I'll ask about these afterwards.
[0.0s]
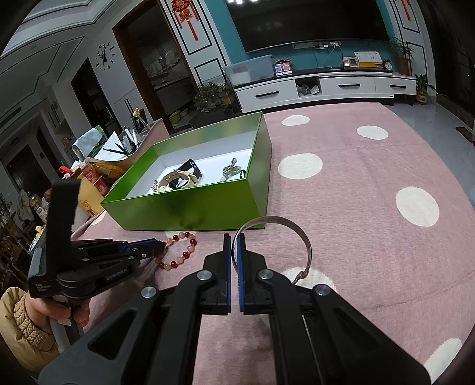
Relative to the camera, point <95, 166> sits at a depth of 450 millimeters.
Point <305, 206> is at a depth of 211 millimeters.
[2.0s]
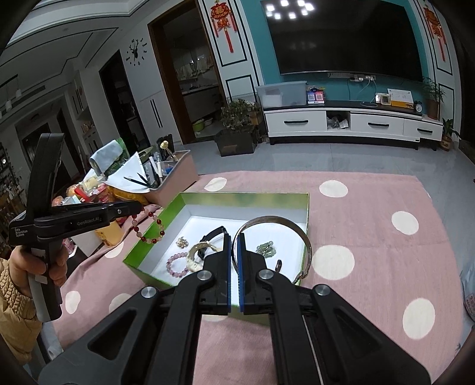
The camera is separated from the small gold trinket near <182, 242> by 352 millimeters.
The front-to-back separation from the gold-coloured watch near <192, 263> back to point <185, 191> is 286 millimeters.
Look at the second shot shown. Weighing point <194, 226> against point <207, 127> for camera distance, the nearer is point <194, 226>.
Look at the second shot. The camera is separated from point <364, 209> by 309 millimeters.
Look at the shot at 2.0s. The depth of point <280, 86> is 1436 millimeters.
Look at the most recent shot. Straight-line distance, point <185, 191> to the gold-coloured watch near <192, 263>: 320 millimeters.
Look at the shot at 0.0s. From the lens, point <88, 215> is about 427 millimeters away.
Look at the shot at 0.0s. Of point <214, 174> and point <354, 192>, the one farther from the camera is point <214, 174>.
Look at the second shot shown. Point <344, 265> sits 233 millimeters from the camera.
